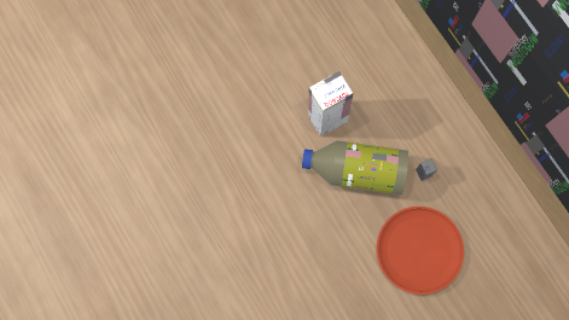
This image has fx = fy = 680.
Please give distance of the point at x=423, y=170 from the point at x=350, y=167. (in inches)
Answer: approx. 5 inches
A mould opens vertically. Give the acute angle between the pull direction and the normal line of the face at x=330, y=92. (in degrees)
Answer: approx. 0°
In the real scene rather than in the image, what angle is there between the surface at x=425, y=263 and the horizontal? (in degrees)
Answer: approx. 0°
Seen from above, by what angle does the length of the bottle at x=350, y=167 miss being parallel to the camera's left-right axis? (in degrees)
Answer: approx. 9°
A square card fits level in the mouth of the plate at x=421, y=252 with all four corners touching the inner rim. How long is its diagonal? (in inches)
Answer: approx. 5 inches
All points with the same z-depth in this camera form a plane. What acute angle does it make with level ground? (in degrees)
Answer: approx. 13°
